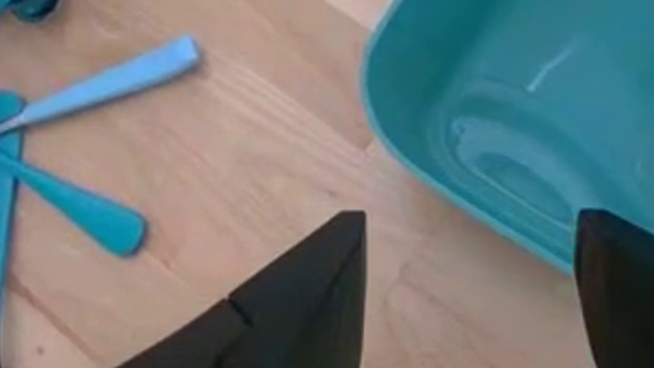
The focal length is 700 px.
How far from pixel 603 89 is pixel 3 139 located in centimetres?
28.1

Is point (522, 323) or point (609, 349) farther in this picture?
point (522, 323)

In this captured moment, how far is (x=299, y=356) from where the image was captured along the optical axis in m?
0.07

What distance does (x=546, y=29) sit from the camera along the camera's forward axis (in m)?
0.31

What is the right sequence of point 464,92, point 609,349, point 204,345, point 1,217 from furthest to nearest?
1. point 1,217
2. point 464,92
3. point 609,349
4. point 204,345

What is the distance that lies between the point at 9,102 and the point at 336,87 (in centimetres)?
16.0

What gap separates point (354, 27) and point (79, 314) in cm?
17.8

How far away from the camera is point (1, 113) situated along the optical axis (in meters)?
0.35

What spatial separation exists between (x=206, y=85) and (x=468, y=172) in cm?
13.0

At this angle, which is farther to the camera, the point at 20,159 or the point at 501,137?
the point at 20,159

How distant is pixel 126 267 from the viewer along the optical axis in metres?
0.33

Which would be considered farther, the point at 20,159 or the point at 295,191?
the point at 20,159

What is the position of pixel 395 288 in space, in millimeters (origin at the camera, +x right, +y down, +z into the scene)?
(30, 44, 301)

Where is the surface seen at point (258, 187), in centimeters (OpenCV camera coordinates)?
(-3.0, 0.1, 32.2)

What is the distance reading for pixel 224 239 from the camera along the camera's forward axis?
0.32m

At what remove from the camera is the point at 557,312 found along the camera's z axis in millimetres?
285

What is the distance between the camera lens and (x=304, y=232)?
0.31 meters

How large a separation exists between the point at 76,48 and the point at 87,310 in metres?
0.13

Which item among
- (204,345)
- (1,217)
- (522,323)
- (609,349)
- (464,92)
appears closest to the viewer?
(204,345)

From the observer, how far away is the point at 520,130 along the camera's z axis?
0.30m

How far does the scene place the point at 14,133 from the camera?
13.80 inches

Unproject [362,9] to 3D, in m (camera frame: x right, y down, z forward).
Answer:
(0.018, -0.083, 0.330)

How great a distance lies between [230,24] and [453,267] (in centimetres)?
15.7
